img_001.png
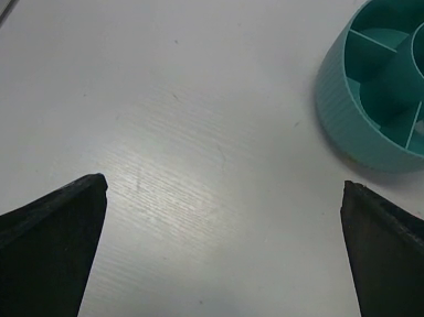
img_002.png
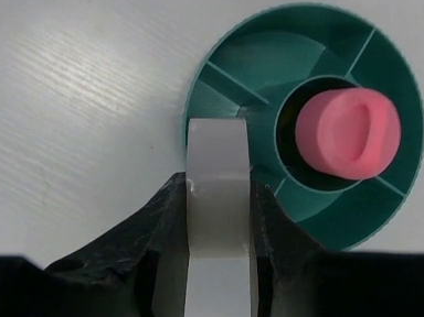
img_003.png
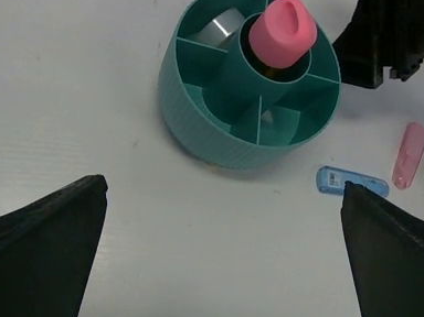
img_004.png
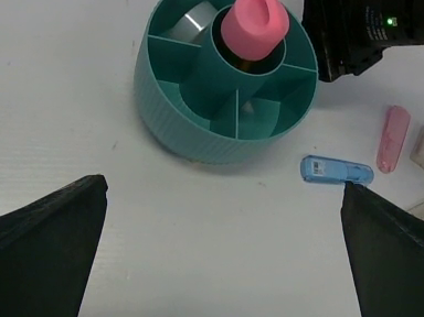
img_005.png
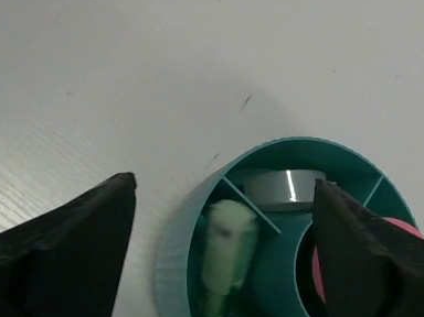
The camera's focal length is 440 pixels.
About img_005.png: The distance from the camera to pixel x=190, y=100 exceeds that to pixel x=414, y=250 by 24.5 cm.
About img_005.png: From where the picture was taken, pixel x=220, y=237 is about 22.9 cm away.
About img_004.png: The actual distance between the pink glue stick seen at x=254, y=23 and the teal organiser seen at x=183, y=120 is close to 8.5 cm.
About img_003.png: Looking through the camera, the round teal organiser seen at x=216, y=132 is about 32.3 cm away.
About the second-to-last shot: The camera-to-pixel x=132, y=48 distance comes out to 42.1 cm.
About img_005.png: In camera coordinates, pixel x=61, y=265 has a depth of 9.4 cm.
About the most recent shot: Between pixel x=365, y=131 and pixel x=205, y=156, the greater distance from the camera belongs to pixel x=365, y=131.
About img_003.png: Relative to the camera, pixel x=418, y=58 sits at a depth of 38.9 cm.
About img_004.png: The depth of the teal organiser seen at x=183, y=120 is 31.7 cm.
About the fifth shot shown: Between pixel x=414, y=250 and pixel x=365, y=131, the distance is 31.6 cm.
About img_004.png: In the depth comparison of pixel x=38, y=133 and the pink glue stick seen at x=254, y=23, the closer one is the pink glue stick seen at x=254, y=23.
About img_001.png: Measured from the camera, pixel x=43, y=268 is 10.8 cm away.
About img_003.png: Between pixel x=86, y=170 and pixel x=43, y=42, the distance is 12.4 cm.
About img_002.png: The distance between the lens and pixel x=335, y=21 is 26.1 cm.
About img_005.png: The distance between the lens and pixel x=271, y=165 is 27.1 cm.
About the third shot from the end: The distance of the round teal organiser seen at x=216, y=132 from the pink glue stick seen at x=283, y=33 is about 8.6 cm.
